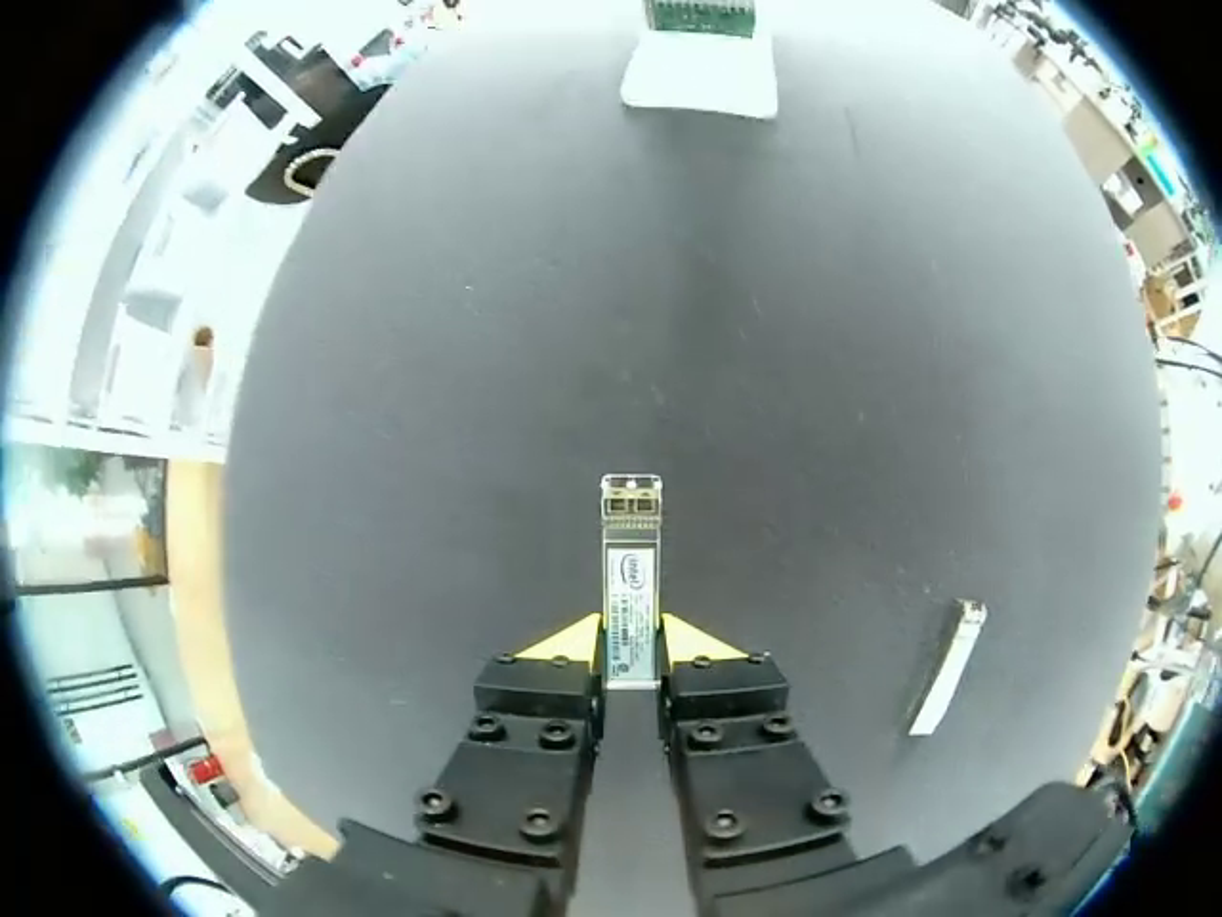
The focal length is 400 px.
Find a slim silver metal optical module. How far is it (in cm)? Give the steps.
Location: (631, 495)
Edge pixels: (604, 581), (659, 581)
Span in pixels = 659 - 604 = 55 px
Real span ≈ 1.4 cm
Depth = focal length · real span / span in pixels = 400 · 1.4 / 55 = 10.2 cm
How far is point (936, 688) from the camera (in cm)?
10.8
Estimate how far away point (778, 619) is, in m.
0.122
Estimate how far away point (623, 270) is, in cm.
13.7
